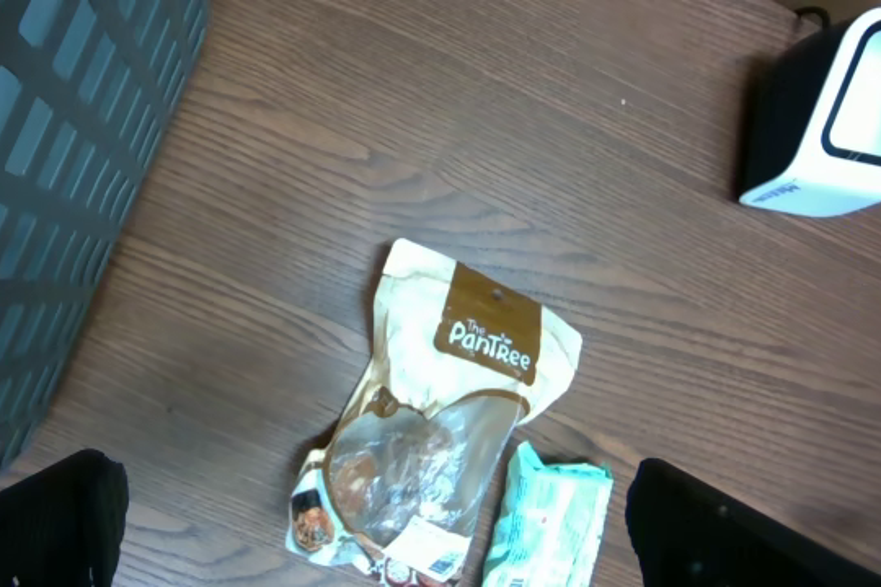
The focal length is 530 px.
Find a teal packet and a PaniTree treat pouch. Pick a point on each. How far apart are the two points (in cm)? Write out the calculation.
Teal packet: pixel (545, 543), depth ~ 35.8 cm
PaniTree treat pouch: pixel (473, 361), depth ~ 33.2 cm
Gap across the image ~ 13.9 cm
Depth gap = 35.8 - 33.2 = 2.6 cm
Total distance = sqrt(gap across the image**2 + depth gap**2) = sqrt(13.9**2 + 2.6**2) = 14.1 cm
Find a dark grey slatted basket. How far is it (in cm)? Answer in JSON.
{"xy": [13, 103], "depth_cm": 16.6}
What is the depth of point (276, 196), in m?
0.367
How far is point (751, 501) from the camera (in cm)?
40.7
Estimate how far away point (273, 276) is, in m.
0.365
